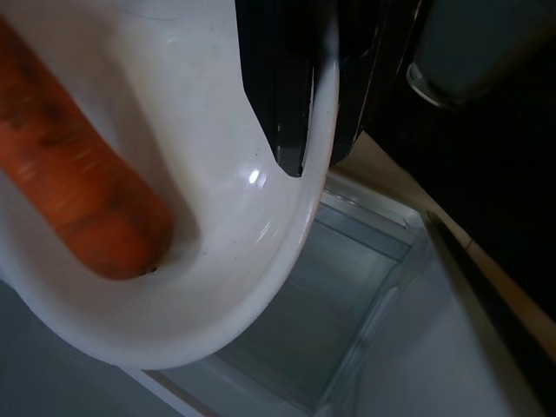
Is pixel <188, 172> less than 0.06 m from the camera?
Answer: No
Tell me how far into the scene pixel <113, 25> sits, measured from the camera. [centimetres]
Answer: 14.3 cm
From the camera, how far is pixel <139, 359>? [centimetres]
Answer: 10.2 cm
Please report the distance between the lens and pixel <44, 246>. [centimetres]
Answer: 12.8 cm
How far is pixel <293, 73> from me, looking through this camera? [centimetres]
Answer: 6.5 cm
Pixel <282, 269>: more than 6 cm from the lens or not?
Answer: Yes
